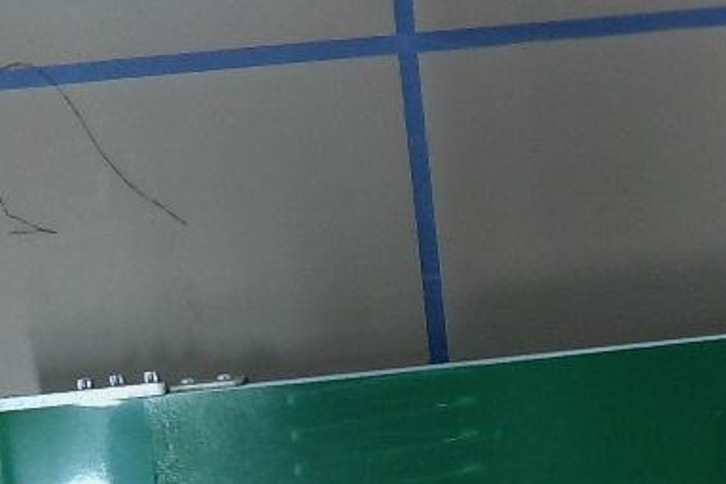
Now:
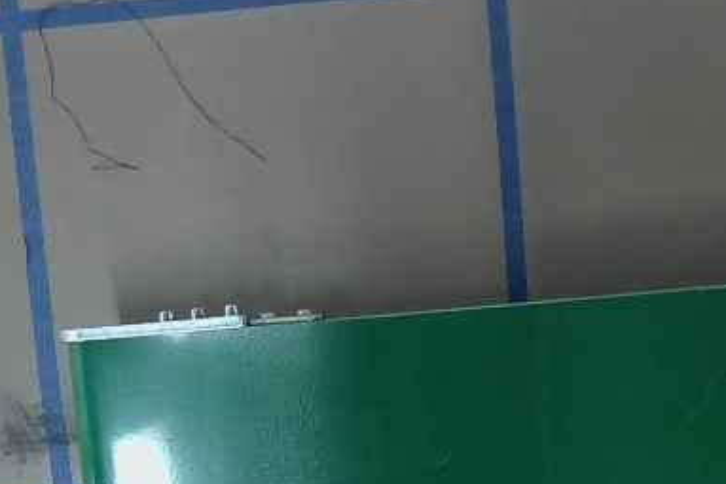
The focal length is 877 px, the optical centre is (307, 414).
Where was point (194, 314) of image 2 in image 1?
[113, 381]
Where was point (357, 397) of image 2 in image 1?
[279, 461]
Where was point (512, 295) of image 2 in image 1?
[434, 354]
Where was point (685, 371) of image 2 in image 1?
[600, 427]
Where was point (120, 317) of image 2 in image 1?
[40, 382]
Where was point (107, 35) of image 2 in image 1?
[23, 100]
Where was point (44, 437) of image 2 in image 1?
out of view
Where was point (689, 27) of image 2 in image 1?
[594, 92]
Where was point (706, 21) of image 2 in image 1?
[610, 87]
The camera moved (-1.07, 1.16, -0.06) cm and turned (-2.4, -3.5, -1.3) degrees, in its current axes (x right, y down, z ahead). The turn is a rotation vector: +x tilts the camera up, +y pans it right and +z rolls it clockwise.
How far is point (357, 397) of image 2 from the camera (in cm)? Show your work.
Same point in image 1: (279, 461)
Lens distortion: small
Corrected for the turn = (279, 461) rotated by (2.4, 3.5, 1.3) degrees = (332, 424)
Disparity in y = 424 − 397 = 27 px
Pixels from centre = 424 − 414 = 10 px
Depth = (focal length × move down − pixels from centre × move ahead) ÷ disparity = (877 × 1.16 − 10 × (-0.06)) ÷ 27 = (1017.32 − (-0.6)) ÷ 27 = 1017.92 ÷ 27 = 37.7 cm
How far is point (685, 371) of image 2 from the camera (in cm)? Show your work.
Same point in image 1: (600, 427)
Lens distortion: small
Corrected for the turn = (600, 427) rotated by (2.4, 3.5, 1.3) degrees = (661, 398)
Disparity in y = 398 − 371 = 27 px
Pixels from centre = 398 − 414 = -16 px
Depth = (focal length × move down − pixels from centre × move ahead) ÷ disparity = (877 × 1.16 − (-16) × (-0.06)) ÷ 27 = (1017.32 − 0.96) ÷ 27 = 1016.36 ÷ 27 = 37.6 cm
